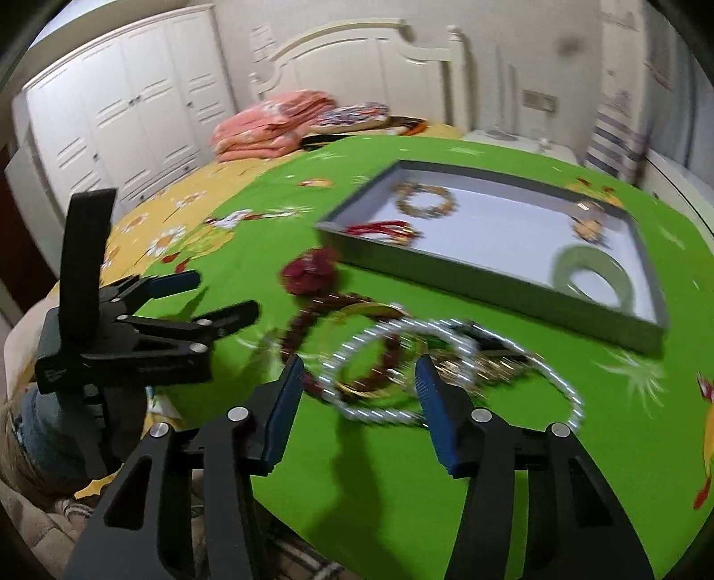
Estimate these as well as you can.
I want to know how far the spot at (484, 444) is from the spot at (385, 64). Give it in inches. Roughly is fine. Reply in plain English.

The straight-line distance between the spot at (484, 444) and the spot at (385, 64) is 63 inches.

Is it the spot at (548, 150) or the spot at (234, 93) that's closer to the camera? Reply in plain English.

Comparing the spot at (548, 150) and the spot at (234, 93), the smaller distance from the camera belongs to the spot at (548, 150).

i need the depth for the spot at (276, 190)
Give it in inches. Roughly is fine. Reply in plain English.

The range from the camera to the spot at (276, 190) is 15 inches.

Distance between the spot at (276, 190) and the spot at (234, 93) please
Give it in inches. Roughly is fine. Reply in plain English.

The spot at (276, 190) and the spot at (234, 93) are 92 inches apart.

